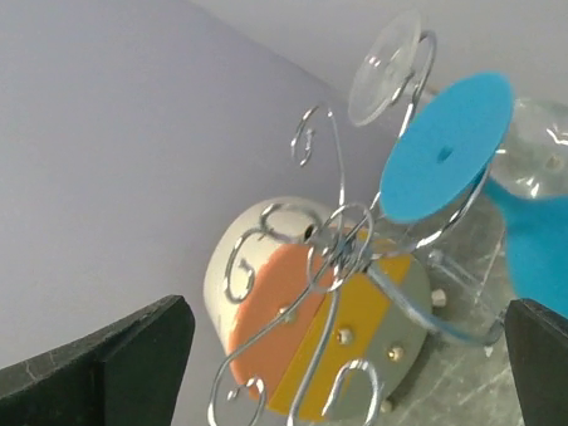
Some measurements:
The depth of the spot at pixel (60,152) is 73.2 cm.
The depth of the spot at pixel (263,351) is 57.9 cm.
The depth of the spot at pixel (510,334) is 13.4 cm.
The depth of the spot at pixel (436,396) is 61.7 cm.
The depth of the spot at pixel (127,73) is 75.5 cm.
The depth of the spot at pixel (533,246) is 23.8 cm.
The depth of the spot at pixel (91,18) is 73.4 cm.
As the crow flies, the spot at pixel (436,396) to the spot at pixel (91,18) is 63.0 cm.
